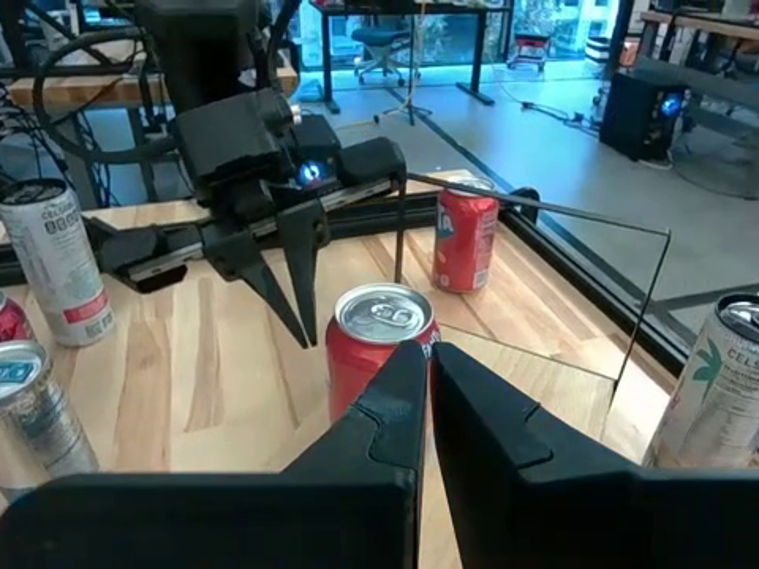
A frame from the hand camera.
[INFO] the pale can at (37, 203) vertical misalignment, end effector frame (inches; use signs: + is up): -1.2
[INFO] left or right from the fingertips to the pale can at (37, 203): left
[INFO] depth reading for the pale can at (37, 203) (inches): 16.7
